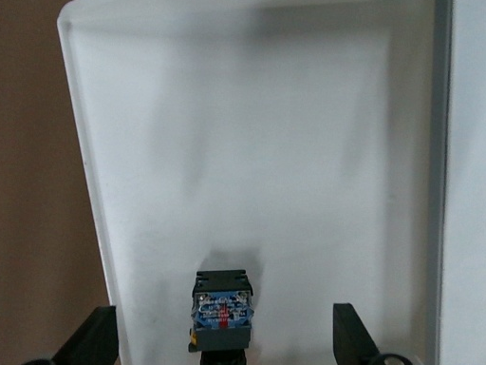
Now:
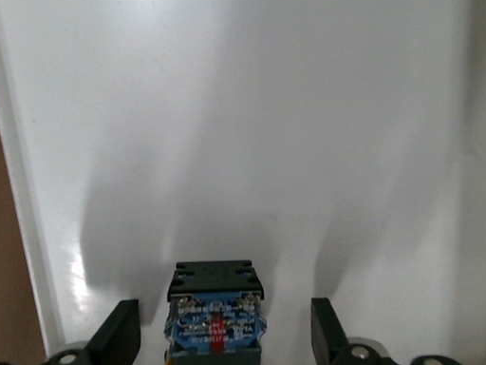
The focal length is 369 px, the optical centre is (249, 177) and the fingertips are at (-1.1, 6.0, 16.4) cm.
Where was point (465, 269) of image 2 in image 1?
[392, 274]
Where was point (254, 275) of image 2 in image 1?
[247, 280]
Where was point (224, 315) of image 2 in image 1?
[227, 305]
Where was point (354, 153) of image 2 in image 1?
[313, 199]
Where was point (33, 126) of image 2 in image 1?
[106, 188]
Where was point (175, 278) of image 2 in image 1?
[196, 282]
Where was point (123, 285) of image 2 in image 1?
[164, 284]
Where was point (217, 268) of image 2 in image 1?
[223, 275]
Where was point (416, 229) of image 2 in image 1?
[357, 248]
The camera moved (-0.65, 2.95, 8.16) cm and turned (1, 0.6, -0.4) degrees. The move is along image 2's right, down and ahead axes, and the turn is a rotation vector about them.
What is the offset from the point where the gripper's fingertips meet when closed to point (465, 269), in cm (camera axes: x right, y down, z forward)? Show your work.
Same point in image 1: (392, 274)
Lens distortion: small
With the camera's turn undone = (392, 274) rotated by (-1, -0.6, 0.4) degrees = (388, 282)
Disparity in x = 388 - 465 = -77 px
Pixels from centre = 388 - 249 = 139 px
Depth = (focal length × move right - pixels from centre × move ahead) / disparity = (369 × (-0.65) - 139 × 8.16) / (-77) = (-239.85 - 1134.24) / (-77) = -1374.09 / (-77) = 17.8 cm
Right of the camera ≈ 10.6 cm
Down from the camera ≈ 4.5 cm
From the fingertips = (right, down, depth) - fingertips = (10.6, 4.5, 17.8) - (-1.1, 6.0, 16.4) = (11.7, -1.5, 1.4) cm
If I closed now, would that point be between the fingertips? no
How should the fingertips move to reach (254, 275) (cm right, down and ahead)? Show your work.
Same point in image 1: (247, 280)
Lens distortion: small
With the camera's turn undone = (247, 280) rotated by (-1, -0.6, 0.4) degrees = (242, 287)
Disparity in x = 242 - 254 = -12 px
Pixels from centre = 242 - 249 = -7 px
Depth = (focal length × move right - pixels from centre × move ahead) / disparity = (369 × (-0.65) - (-7) × 8.16) / (-12) = (-239.85 - (-57.12)) / (-12) = -182.73 / (-12) = 15.2 cm
Right of the camera = (x - centre x) × depth / focal length = (254 - 249) × 15.2 / 369 = 0.2 cm
Down from the camera = (y - centre y) × depth / focal length = (275 - 177) × 15.2 / 369 = 4.0 cm
From the fingertips = (right, down, depth) - fingertips = (0.2, 4.0, 15.2) - (-1.1, 6.0, 16.4) = (1.3, -2.0, -1.2) cm
If I closed now, would that point be between the fingertips? no
